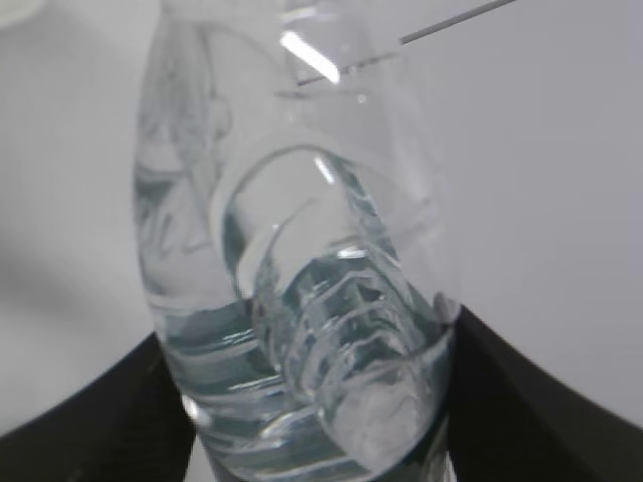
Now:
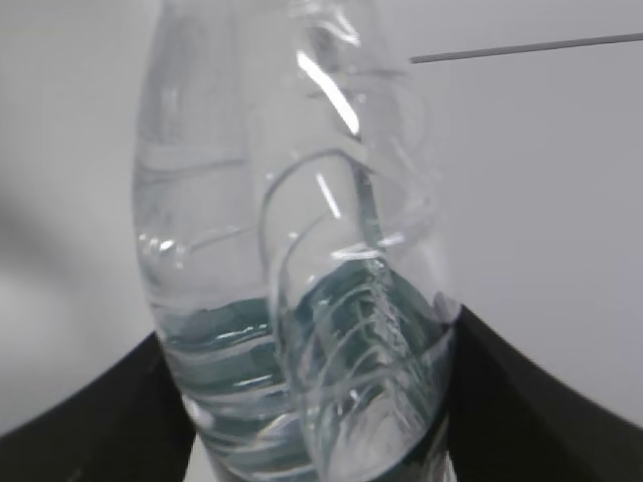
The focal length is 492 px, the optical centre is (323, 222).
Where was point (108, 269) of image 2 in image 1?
[146, 313]
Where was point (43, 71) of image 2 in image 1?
[43, 145]
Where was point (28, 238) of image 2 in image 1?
[64, 300]
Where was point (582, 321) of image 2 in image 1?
[628, 258]
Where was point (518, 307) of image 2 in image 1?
[559, 259]
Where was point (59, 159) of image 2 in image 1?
[77, 221]
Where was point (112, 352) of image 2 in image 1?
hidden
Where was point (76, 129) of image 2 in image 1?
[86, 189]
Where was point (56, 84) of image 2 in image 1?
[58, 153]
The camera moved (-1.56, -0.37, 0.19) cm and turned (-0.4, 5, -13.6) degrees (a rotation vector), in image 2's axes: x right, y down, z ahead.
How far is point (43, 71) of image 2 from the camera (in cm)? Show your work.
Match in image 1: (43, 145)
Lens distortion: small
Without the rotation = (43, 145) rotated by (0.4, -5, 13.6) degrees = (11, 65)
Disparity in x = 11 - 43 = -32 px
Pixels from centre = 11 - 323 = -312 px
Depth = (focal length * move right - pixels from centre * move ahead) / disparity = (492 * (-1.56) - (-312) * 0.19) / (-32) = (-767.52 - (-59.28)) / (-32) = -708.24 / (-32) = 22.1 cm
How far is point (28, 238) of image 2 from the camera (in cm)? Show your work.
Match in image 1: (64, 300)
Lens distortion: small
Without the rotation = (64, 300) rotated by (0.4, -5, 13.6) degrees = (-5, 229)
Disparity in x = -5 - 28 = -33 px
Pixels from centre = -5 - 323 = -328 px
Depth = (focal length * move right - pixels from centre * move ahead) / disparity = (492 * (-1.56) - (-328) * 0.19) / (-33) = (-767.52 - (-62.32)) / (-33) = -705.2 / (-33) = 21.4 cm
